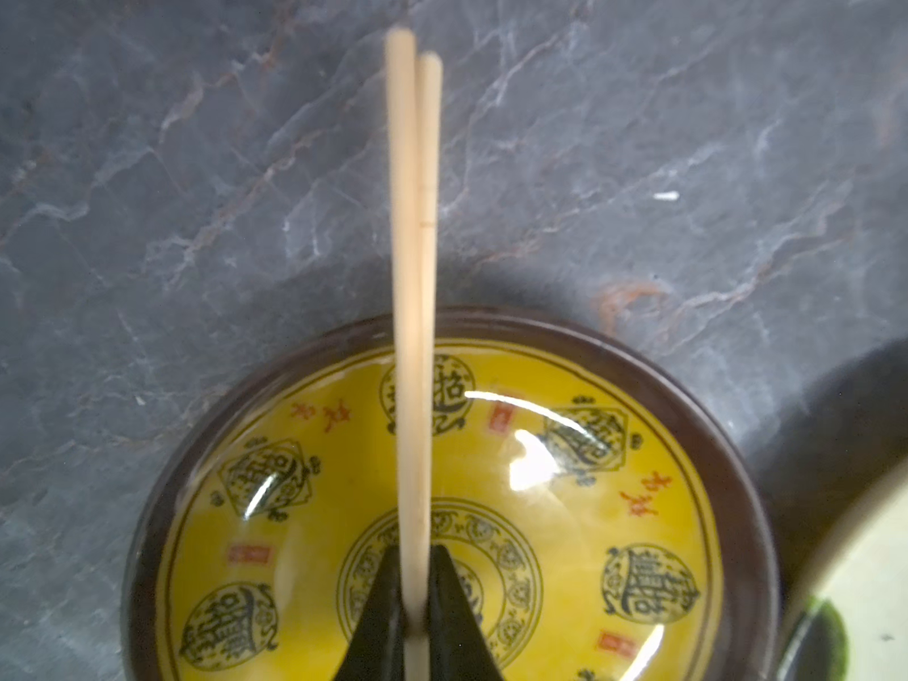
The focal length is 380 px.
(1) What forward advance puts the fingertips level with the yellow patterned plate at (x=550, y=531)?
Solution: 0.5 cm
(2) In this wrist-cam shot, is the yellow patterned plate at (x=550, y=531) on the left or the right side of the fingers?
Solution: Right
